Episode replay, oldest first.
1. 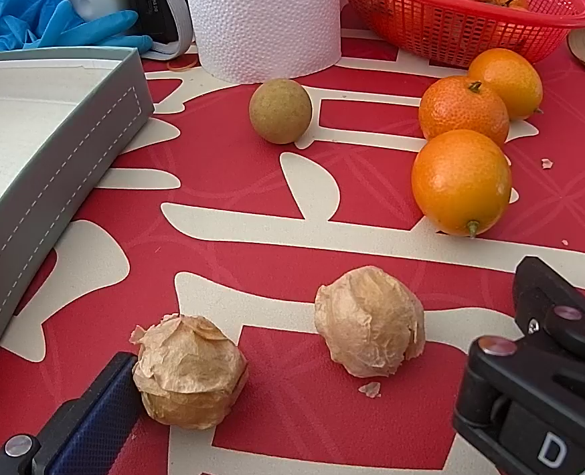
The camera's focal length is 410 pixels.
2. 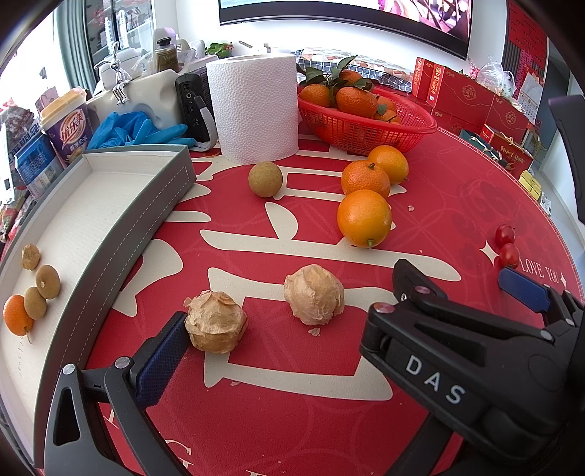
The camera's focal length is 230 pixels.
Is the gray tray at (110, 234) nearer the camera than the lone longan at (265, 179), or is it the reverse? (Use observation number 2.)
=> The gray tray is the nearer one.
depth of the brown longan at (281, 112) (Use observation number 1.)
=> It's about 154 millimeters away.
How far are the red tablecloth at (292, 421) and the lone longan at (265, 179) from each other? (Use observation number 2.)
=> Approximately 148 millimeters.
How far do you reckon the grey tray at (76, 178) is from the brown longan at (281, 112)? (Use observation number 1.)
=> I'd say 85 millimeters.
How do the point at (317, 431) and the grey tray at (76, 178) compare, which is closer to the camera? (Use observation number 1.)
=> The point at (317, 431) is in front.
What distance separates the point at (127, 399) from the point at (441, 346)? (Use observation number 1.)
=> 91 millimeters
